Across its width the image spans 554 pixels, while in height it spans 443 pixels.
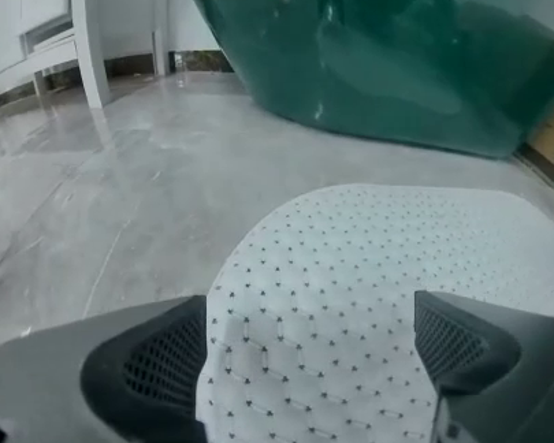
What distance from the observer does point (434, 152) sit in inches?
14.18

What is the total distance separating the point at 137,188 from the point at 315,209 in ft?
0.73

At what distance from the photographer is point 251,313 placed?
0.15 meters

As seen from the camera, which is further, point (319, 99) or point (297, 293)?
point (319, 99)

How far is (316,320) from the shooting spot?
0.481 ft

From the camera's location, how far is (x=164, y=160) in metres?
0.29

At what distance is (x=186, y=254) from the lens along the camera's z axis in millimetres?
187

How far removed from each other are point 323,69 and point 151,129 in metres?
0.34

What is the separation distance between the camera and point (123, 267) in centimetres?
17.4

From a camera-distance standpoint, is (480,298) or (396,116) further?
(396,116)

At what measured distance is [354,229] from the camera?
0.678 ft

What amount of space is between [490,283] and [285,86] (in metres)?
0.42

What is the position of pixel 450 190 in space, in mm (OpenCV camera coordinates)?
(281, -45, 262)

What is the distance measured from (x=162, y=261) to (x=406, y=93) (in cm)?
41.6

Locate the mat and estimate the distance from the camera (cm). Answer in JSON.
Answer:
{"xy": [421, 233], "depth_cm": 20.3}

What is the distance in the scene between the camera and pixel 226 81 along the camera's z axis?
24.61 inches

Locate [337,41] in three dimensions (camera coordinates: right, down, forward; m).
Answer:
(0.077, -0.254, 0.219)

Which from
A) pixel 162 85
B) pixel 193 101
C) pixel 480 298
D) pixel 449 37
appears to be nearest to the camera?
pixel 480 298
